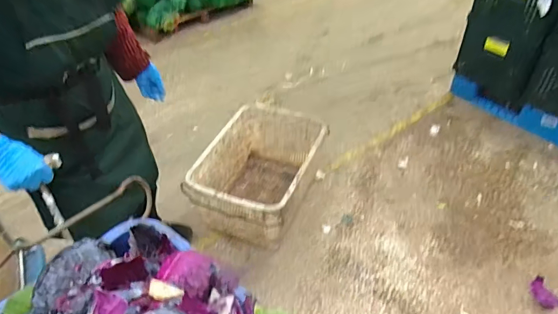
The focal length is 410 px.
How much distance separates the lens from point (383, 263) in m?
1.522

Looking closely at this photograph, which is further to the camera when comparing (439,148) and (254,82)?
(254,82)

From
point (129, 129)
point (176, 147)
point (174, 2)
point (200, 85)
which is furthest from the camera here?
point (174, 2)

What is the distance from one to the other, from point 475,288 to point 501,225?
1.099 ft

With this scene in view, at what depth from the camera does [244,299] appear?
588 mm

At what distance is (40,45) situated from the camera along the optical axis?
788 mm

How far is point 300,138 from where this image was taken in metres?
1.803

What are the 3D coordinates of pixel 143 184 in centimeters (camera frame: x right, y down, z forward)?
(-23.6, 4.8, 70.1)

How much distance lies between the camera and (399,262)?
5.008 feet

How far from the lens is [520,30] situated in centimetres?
192.9

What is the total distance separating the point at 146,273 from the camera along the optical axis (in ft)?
1.962

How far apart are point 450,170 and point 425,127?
31.6 centimetres

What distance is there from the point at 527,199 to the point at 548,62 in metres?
0.626

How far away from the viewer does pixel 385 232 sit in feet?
5.321

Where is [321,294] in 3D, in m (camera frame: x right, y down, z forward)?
(0.146, 0.476, 1.418)

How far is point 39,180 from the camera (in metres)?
0.776

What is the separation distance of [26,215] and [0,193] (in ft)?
0.560

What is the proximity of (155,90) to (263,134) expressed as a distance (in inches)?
27.63

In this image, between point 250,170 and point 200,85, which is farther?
point 200,85

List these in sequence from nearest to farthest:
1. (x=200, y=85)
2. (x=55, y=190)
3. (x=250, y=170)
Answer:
(x=55, y=190), (x=250, y=170), (x=200, y=85)

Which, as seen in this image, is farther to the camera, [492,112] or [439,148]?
[492,112]

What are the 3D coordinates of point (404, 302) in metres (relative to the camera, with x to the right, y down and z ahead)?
(0.425, 0.498, 1.408)

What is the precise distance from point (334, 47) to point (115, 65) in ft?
6.280
